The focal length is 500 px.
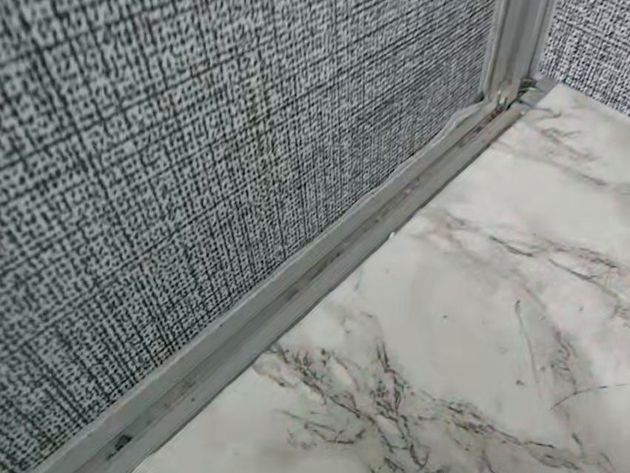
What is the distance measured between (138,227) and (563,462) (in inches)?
9.35

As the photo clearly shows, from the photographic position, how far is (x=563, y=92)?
0.431 m

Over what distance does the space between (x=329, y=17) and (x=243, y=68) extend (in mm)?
65

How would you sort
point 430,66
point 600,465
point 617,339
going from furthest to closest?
point 430,66 → point 617,339 → point 600,465

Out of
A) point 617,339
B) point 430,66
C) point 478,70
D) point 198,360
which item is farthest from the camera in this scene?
point 478,70

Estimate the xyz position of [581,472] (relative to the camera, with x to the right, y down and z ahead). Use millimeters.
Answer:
(129, 107, 208)

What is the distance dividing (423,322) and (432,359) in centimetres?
2.4

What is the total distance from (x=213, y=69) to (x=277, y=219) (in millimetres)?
106

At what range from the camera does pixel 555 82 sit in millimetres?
472

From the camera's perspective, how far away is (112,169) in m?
0.256

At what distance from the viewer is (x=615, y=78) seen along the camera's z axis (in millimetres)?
439

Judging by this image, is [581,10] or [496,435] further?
[581,10]

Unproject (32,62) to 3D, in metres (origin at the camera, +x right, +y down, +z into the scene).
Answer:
(-0.095, -0.054, 0.218)

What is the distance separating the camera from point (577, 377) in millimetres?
242

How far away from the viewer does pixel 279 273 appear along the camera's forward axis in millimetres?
366

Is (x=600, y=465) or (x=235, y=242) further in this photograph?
(x=235, y=242)

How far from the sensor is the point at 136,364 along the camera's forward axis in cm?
31.3

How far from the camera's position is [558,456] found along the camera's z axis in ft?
0.703

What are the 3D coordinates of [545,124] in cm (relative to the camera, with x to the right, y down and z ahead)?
(19.1, -8.7, 39.9)

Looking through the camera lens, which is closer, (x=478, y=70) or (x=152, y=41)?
(x=152, y=41)

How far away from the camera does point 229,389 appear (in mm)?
255

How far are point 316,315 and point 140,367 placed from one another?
0.110 m

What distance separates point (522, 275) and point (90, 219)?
0.754 ft
